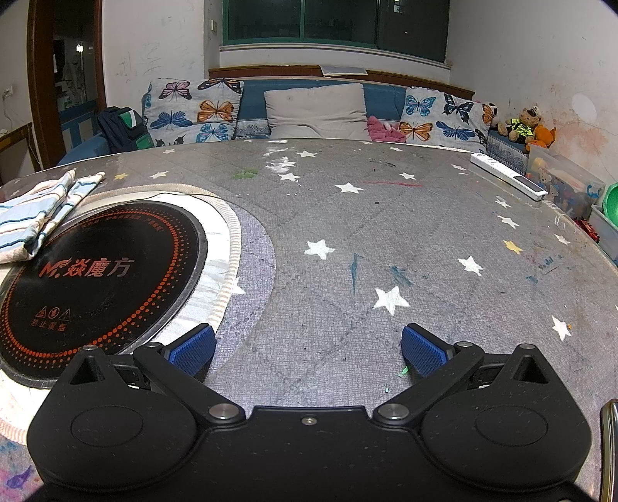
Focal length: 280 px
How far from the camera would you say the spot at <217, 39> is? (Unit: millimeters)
1699 millimeters.
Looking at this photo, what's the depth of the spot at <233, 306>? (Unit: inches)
6.5 inches.
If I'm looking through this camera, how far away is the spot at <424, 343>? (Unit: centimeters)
10.2 centimeters.
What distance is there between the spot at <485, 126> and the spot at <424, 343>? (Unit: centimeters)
191.9 centimeters.
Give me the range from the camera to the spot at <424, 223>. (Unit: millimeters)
251 millimeters.
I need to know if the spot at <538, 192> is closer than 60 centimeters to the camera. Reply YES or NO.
YES.
